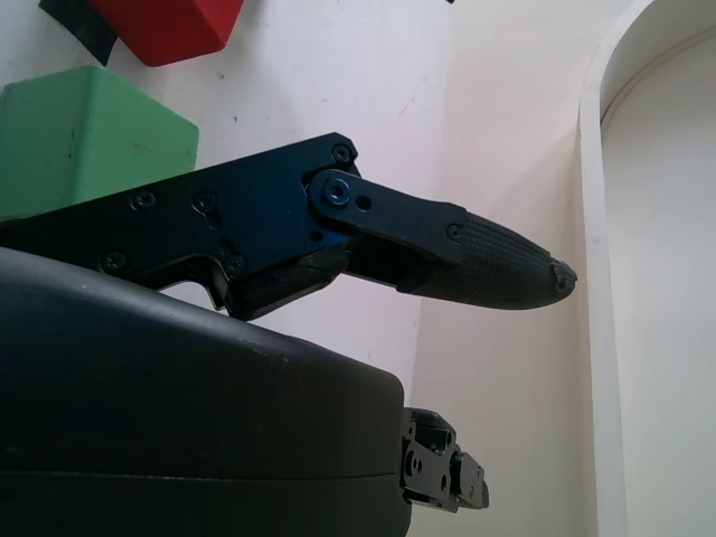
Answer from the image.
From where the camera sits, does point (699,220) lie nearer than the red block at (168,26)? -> No
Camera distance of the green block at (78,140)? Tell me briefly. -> The depth is 5.2 in.
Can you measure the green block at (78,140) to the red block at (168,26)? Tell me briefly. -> Approximately 3.3 in.
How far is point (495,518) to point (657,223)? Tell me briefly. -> I'd say 24.1 in.
